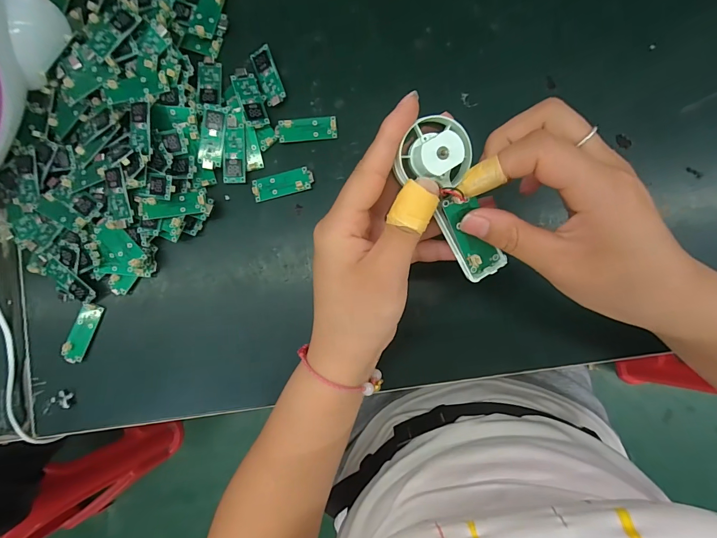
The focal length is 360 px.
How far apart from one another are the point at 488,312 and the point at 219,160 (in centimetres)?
24.9

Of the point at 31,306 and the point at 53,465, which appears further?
the point at 53,465

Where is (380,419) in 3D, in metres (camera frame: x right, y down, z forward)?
(0.024, 0.162, 0.384)

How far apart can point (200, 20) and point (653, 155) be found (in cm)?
37.9

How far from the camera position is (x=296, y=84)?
0.991ft

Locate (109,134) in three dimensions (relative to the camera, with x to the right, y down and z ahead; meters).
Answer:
(-0.202, -0.109, 0.289)

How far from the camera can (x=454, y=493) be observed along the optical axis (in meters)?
0.253

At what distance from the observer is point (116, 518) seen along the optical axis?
1018mm

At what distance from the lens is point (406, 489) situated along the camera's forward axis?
28.1 centimetres

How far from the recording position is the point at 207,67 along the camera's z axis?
0.990 feet

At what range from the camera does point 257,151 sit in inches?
11.69

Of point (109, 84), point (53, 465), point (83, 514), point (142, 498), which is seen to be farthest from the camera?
point (142, 498)

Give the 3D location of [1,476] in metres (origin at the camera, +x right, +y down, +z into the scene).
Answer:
(-0.560, 0.325, 0.560)

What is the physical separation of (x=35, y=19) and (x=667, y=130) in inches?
19.91

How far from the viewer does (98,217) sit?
0.963 feet

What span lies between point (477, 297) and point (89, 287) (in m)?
0.318

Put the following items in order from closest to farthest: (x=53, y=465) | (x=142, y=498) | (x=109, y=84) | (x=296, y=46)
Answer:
(x=109, y=84) → (x=296, y=46) → (x=53, y=465) → (x=142, y=498)

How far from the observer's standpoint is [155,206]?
0.922 ft

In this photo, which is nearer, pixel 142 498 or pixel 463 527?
pixel 463 527

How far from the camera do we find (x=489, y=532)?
169 millimetres

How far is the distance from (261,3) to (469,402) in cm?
41.2

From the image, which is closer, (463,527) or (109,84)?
(463,527)

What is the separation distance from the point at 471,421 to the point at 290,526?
6.71 inches
